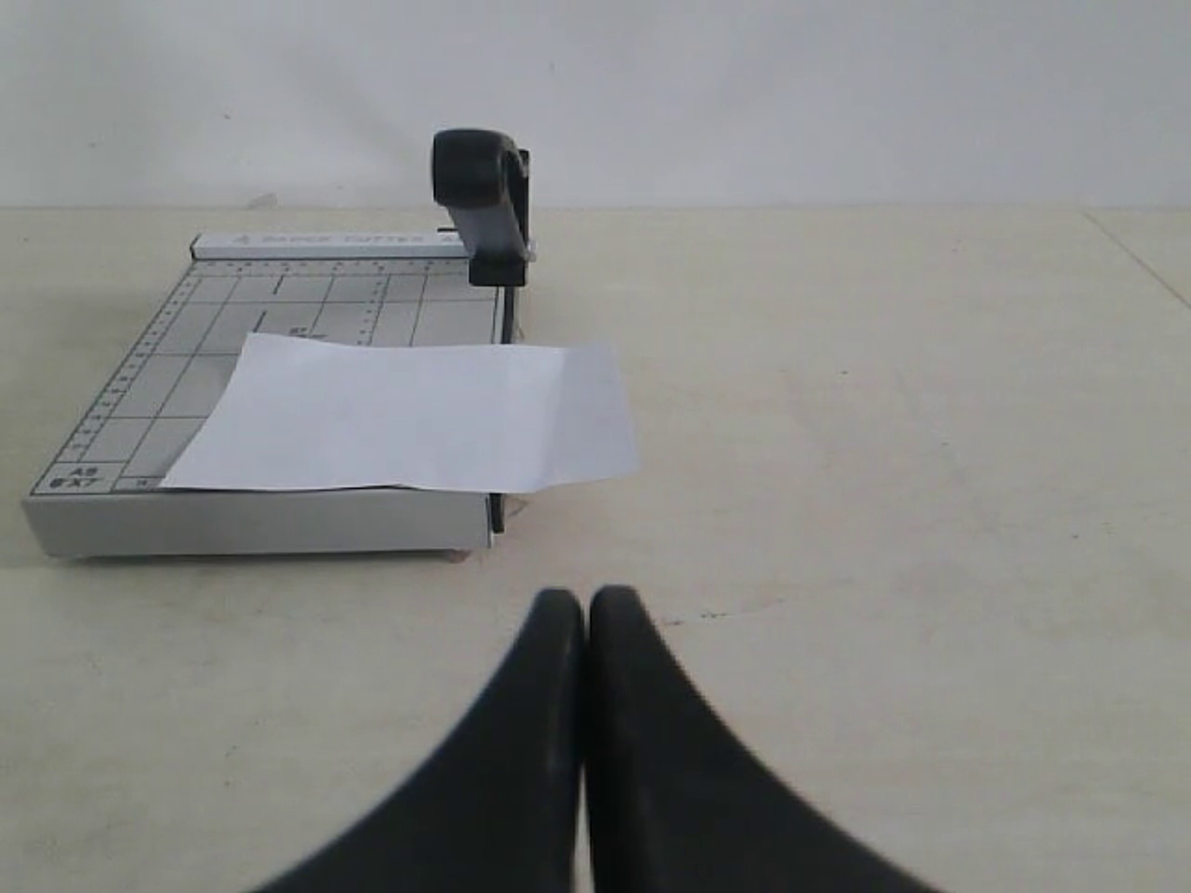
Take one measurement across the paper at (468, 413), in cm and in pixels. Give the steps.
Actual span ≈ 18.1 cm
Edges: (213, 411), (630, 415)
Span in the image = √((630 − 213)² + (415 − 411)²) = 417 px
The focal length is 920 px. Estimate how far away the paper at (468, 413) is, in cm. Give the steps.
Distance from the camera = focal length × actual span / span in the image = 920 × 18.1 / 417 = 39.9 cm
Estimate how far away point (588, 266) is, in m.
0.597
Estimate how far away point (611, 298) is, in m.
0.565
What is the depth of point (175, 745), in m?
0.313
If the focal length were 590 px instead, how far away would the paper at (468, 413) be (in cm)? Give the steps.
Distance from the camera = focal length × actual span / span in the image = 590 × 18.1 / 417 = 25.6 cm
